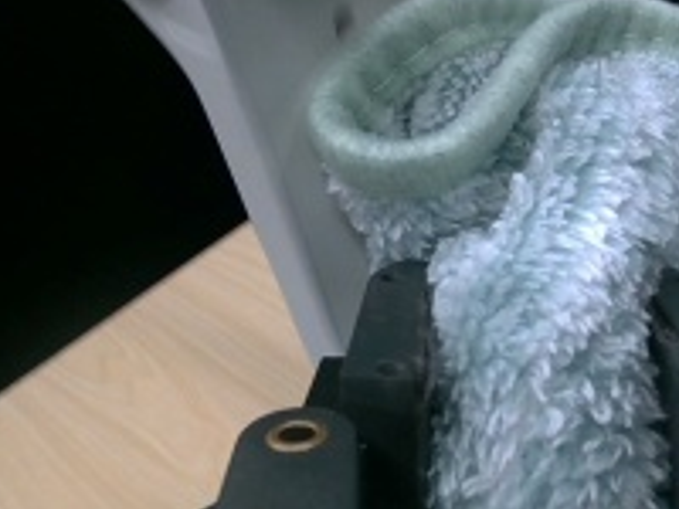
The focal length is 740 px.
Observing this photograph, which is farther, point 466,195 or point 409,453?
point 466,195

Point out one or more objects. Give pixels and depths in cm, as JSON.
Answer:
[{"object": "fluffy cloth", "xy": [592, 371], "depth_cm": 7.5}]

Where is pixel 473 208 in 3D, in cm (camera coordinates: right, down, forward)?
(1.8, -0.6, 9.8)

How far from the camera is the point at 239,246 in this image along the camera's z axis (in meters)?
0.604

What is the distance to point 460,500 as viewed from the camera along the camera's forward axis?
7.4 centimetres

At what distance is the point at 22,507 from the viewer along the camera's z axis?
1.458ft

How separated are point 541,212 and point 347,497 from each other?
0.141 feet

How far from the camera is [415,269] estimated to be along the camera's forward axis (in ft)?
0.319

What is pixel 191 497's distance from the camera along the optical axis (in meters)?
0.410

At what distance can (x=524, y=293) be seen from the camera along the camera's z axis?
81 mm

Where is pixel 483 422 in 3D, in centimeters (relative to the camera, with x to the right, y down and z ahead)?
(1.5, 1.8, 7.5)

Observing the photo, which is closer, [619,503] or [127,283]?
[619,503]

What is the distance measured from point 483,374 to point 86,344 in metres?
0.516

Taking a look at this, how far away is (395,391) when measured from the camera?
0.237 ft

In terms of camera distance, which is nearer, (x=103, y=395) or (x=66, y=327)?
(x=103, y=395)

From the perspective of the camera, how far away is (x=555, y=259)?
0.082 meters

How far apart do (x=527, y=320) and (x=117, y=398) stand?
0.455 meters
